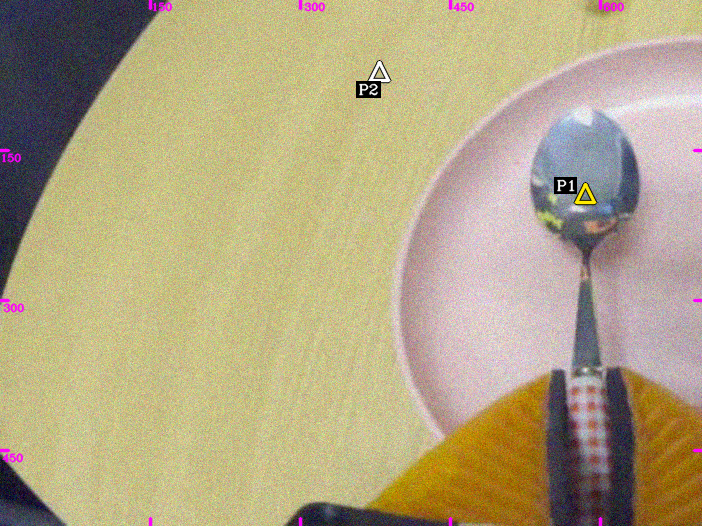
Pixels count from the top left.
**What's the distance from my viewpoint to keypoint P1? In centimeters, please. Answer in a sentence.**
The photo places keypoint P1 at a depth of 17.9 cm.

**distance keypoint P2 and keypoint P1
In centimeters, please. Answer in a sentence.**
Going straight from keypoint P2 to keypoint P1 covers 17.7 cm.

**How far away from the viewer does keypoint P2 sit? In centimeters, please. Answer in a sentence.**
The camera depth at keypoint P2 is 31.1 cm.

